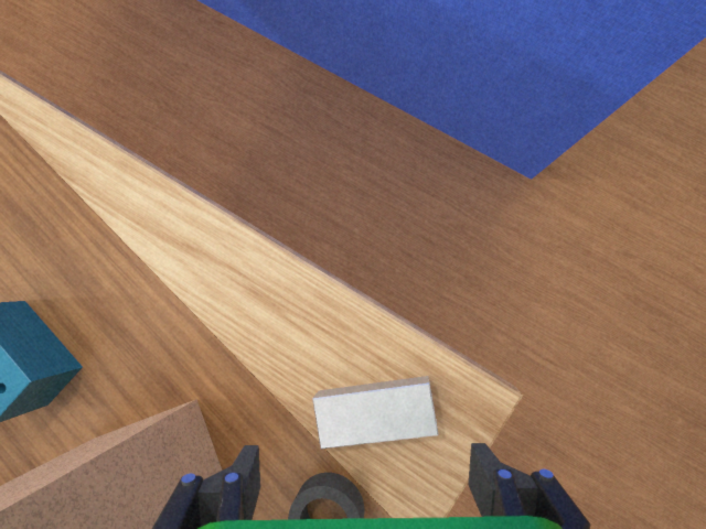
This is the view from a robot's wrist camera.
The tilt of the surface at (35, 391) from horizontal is 90 deg.
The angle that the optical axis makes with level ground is 82 deg.
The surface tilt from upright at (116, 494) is 0 deg.
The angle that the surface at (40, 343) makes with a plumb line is 0 deg.
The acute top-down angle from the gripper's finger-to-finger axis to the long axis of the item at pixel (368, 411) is 10 deg.
